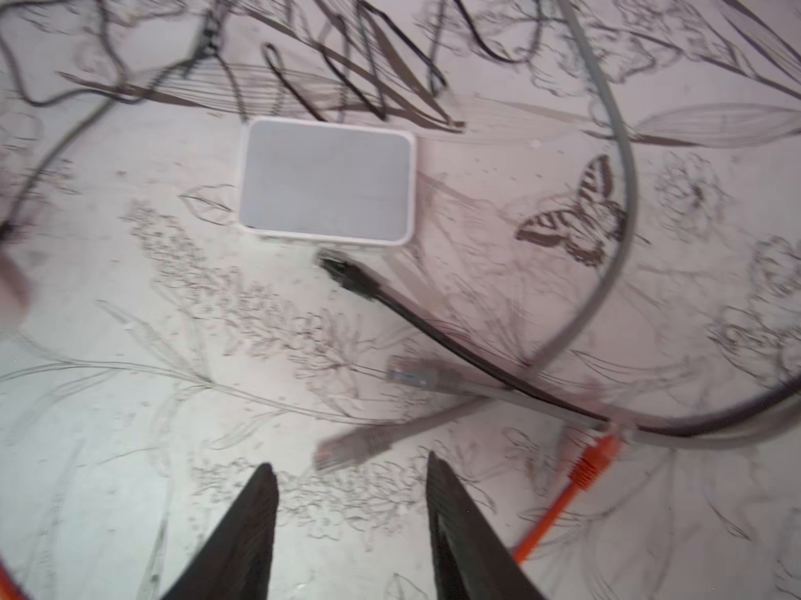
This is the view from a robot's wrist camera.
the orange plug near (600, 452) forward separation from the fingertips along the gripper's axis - 6.4 cm.
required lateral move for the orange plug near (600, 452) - Right.
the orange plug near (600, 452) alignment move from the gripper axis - Right: 13.5 cm, down: 7.0 cm.
